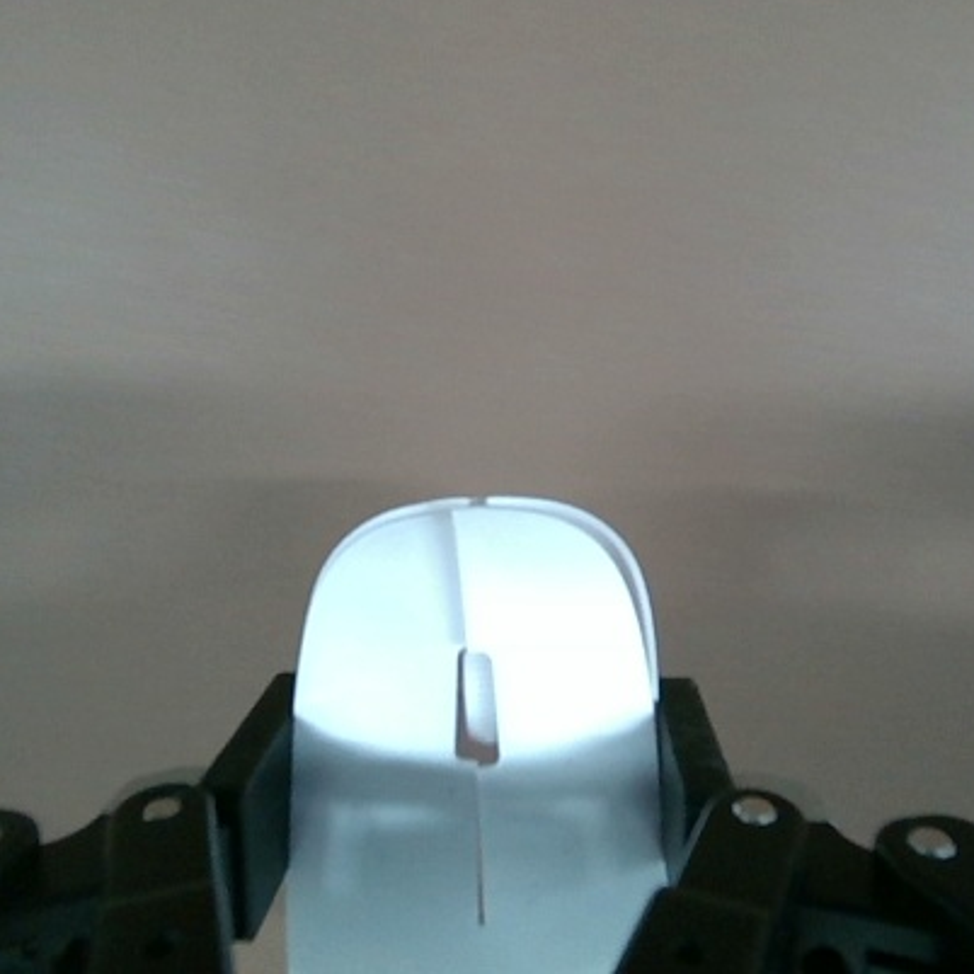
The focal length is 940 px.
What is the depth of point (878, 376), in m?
0.237
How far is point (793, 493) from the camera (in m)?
0.239
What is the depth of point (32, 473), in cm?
24.3
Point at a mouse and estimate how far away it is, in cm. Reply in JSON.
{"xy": [476, 718], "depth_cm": 13.0}
